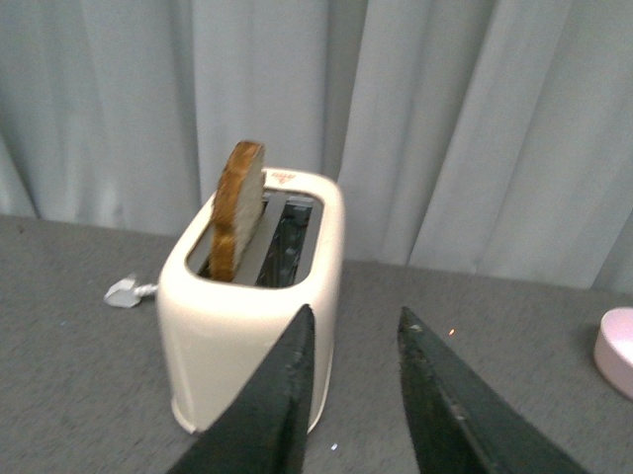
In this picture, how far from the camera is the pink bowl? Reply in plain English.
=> I'd say 412 mm.
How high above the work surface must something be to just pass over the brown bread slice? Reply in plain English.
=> It reaches 232 mm.
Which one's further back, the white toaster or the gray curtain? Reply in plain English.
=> The gray curtain is more distant.
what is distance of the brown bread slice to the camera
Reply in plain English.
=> Maybe 265 mm.
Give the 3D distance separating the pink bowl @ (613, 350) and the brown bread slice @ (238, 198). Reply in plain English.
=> The distance is about 419 mm.
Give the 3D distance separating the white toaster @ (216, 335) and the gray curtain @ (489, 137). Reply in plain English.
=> My estimate is 383 mm.
